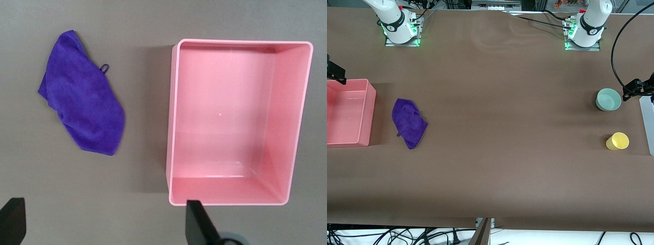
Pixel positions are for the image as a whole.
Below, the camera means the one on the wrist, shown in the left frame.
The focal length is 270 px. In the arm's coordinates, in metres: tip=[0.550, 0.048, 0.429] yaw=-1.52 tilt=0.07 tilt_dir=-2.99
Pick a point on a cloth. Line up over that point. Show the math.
Cloth: pixel (84, 105)
Spot straight below the gripper: (118, 95)
Error right in the image ≈ -0.071 m
Error up in the image ≈ -0.017 m
Image right, in the arm's axes = (cos(yaw), sin(yaw)) = (cos(-1.52), sin(-1.52)) = (0.051, -0.999)
Image up, in the arm's axes = (-sin(yaw), cos(yaw)) = (0.999, 0.051)
Move = error right · image right + error up · image up = -0.071 · (0.051, -0.999) + (-0.017) · (0.999, 0.051) = (-0.021, 0.070) m
New position = tip + move = (0.550, 0.048) + (-0.021, 0.070) = (0.529, 0.118) m
Distance to move = √((-0.021)² + 0.070²) = 0.073 m
Already lined up (within 0.02 m)? 0.073 ≥ 0.02, so no
